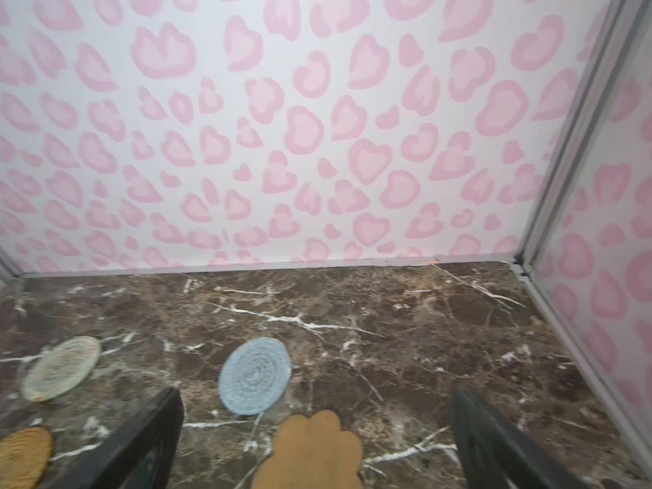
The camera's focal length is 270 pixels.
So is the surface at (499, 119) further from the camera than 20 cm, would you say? Yes
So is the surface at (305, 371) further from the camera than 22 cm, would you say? Yes
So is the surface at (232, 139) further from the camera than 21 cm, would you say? Yes
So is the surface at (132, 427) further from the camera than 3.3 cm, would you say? Yes
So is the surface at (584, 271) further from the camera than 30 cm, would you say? Yes
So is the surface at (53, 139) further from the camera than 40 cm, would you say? Yes
